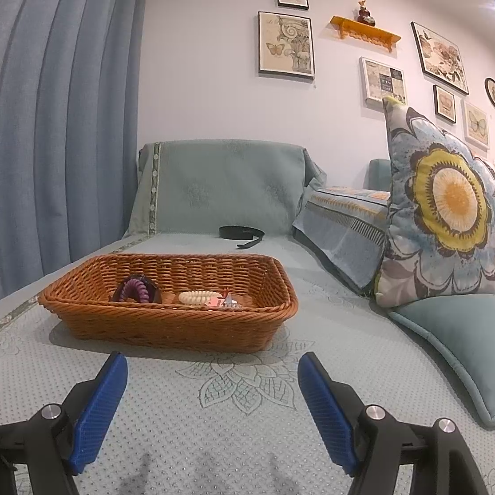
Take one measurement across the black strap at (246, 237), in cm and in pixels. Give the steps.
Actual size ≈ 17.9 cm
Edges: (220, 237), (263, 237)
Size in pixels = 263 − 220 = 43 px
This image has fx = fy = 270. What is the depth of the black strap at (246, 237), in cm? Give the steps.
Depth = focal length × actual size ÷ size in pixels = 270 × 17.9 ÷ 43 = 112.4 cm
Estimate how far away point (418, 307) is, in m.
0.344
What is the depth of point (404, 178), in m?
0.346
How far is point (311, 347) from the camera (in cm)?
30.4
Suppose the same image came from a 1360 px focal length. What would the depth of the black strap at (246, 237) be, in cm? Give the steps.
Depth = focal length × actual size ÷ size in pixels = 1360 × 17.9 ÷ 43 = 566.1 cm
